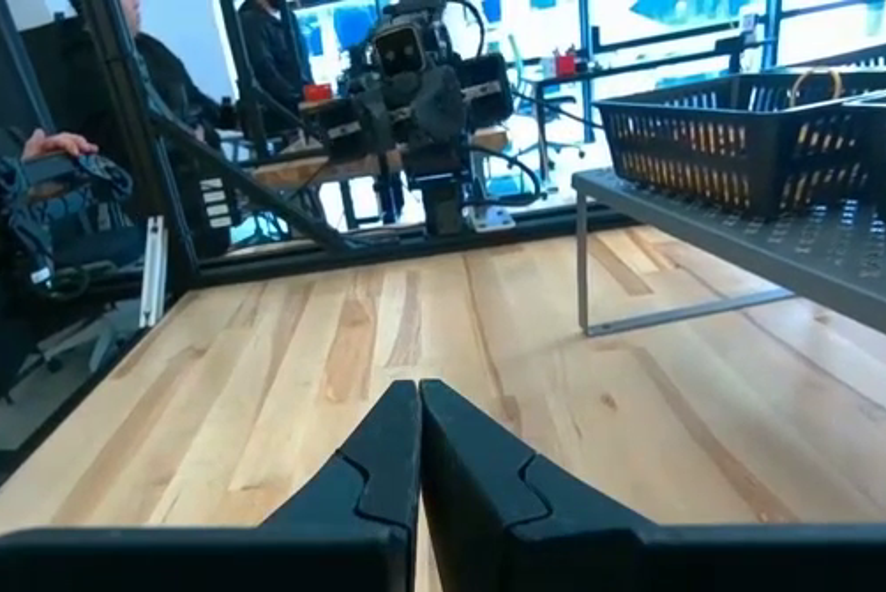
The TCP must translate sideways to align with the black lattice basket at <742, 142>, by 0.16 m right.
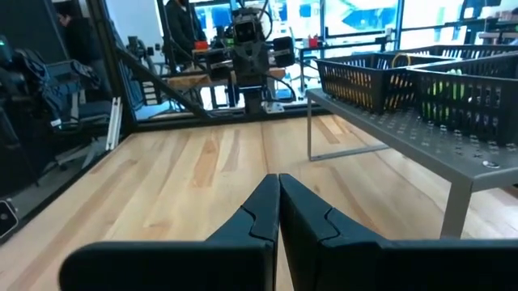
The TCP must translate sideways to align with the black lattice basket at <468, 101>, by 0.17 m right.
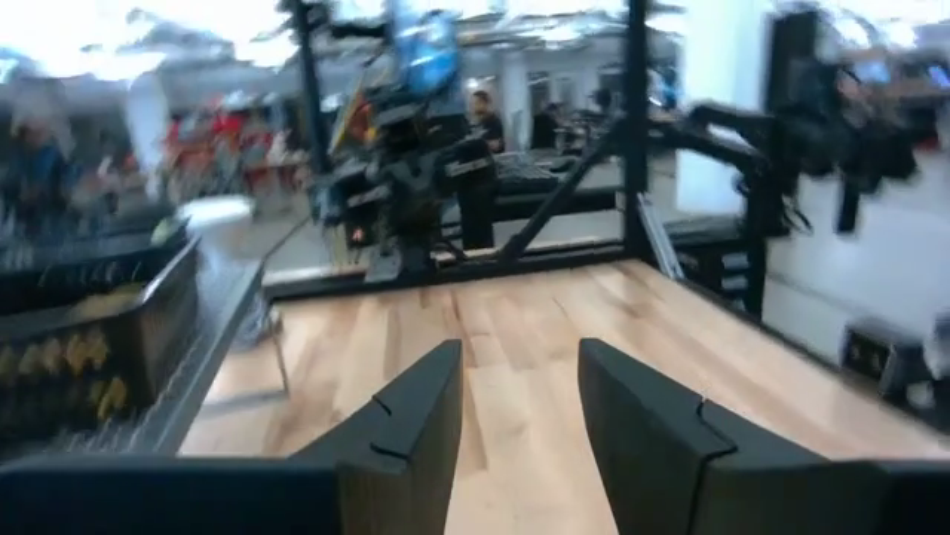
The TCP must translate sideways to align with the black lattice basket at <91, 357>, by 0.17 m left.
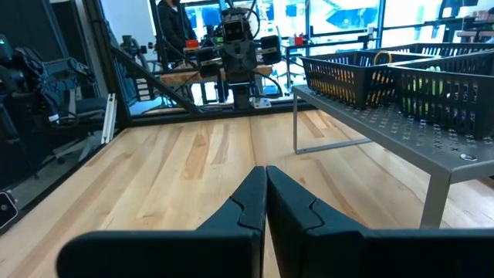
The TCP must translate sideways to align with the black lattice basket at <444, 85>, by 0.17 m right.
